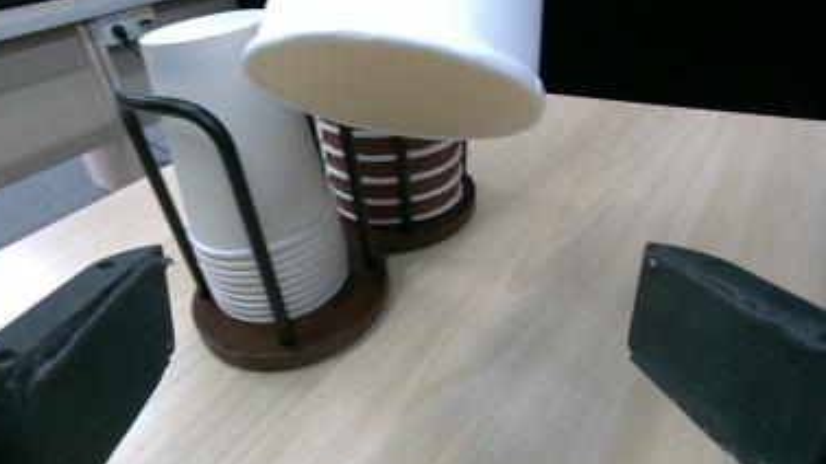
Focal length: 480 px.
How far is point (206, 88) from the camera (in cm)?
17.6
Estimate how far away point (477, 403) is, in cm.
19.3
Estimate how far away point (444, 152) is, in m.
0.270
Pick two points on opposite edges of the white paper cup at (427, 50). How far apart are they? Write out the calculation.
Actual span ~ 6.3 cm
Edges: (248, 50), (538, 50)
Apparent span = 538 - 248 = 290 px
